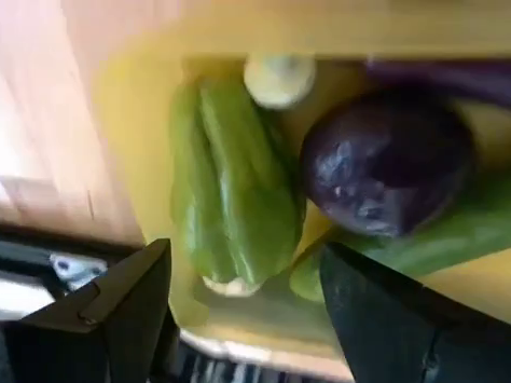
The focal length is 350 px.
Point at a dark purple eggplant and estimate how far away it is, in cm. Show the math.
Position in the image: (389, 162)
Edges: (329, 217), (442, 104)
Span in pixels = sqrt((442 - 329)**2 + (217 - 104)**2) = 160 px
Real span ~ 5.8 cm
Depth = focal length * real span / span in pixels = 350 * 5.8 / 160 = 12.7 cm
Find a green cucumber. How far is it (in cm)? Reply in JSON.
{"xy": [481, 217], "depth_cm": 14.6}
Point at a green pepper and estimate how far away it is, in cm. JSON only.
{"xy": [233, 183], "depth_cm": 15.0}
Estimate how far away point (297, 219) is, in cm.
16.5
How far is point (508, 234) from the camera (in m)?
0.145
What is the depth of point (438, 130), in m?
0.125
